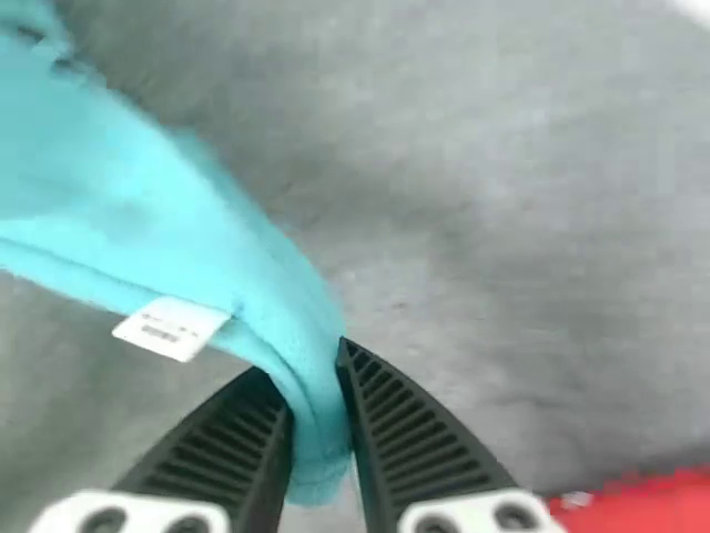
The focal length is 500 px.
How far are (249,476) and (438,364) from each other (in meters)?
0.214

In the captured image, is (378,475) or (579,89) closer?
(378,475)

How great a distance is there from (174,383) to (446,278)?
6.40 inches

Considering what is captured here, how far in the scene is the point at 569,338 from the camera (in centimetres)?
29.9

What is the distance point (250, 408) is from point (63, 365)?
8.38 inches

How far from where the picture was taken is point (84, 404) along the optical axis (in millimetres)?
266

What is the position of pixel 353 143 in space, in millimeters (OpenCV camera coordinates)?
(-7, -72, 293)

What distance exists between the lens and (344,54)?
0.968 feet

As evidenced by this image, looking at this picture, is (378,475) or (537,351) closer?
(378,475)

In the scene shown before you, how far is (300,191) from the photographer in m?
0.287

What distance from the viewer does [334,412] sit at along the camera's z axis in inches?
4.69

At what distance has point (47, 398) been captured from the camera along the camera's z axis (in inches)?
10.39

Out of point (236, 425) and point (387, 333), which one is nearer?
point (236, 425)

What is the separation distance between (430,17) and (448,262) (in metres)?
0.149

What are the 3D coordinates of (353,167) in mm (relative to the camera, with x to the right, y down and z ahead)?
(-7, -58, 292)

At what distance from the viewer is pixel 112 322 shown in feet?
0.888

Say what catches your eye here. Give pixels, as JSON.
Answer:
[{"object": "white label", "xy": [171, 329]}, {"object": "teal shirt", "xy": [144, 243]}]

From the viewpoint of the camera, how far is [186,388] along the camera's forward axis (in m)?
0.272
